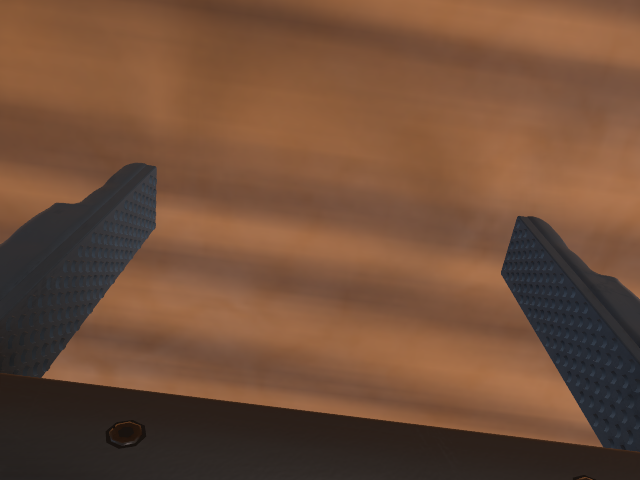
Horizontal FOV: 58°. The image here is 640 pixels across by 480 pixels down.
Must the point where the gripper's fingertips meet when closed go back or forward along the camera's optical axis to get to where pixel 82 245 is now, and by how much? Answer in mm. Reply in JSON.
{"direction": "back", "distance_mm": 66}

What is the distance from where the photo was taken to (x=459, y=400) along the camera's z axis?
0.280 meters

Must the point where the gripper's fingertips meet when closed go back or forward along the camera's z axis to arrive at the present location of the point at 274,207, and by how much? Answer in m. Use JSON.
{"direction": "forward", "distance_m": 0.033}

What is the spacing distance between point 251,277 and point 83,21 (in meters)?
0.121

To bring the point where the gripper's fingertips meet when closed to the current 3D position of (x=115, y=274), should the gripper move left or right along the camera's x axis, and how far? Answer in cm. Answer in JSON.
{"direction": "left", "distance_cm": 6.6}

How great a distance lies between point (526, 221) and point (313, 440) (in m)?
0.150

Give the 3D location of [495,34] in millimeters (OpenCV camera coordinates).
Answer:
(65, -76, 212)

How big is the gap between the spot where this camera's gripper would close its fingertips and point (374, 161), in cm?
3.9

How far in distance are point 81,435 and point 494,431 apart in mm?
258

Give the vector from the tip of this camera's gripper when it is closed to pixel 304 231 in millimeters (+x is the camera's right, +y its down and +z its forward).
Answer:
(-12, 3, 37)

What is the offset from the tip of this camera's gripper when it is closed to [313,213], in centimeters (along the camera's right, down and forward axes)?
(-0.8, -0.4, 3.4)

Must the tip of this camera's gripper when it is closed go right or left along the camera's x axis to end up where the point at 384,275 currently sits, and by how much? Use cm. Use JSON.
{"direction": "right", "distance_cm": 2.3}

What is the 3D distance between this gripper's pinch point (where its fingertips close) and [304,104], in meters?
0.050

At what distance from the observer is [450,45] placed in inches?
8.42

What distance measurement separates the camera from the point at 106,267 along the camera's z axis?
0.160 metres

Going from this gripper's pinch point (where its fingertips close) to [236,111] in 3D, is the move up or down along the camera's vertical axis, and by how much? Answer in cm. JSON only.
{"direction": "up", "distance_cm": 4.4}

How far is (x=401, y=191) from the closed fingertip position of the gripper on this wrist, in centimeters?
4.3

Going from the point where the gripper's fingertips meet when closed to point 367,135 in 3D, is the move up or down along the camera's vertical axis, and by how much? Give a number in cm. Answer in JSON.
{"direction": "up", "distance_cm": 3.5}

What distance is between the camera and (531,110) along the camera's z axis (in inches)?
8.78

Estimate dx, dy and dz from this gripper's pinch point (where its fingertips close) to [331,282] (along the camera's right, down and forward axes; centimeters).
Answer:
(0.0, 2.6, 4.7)
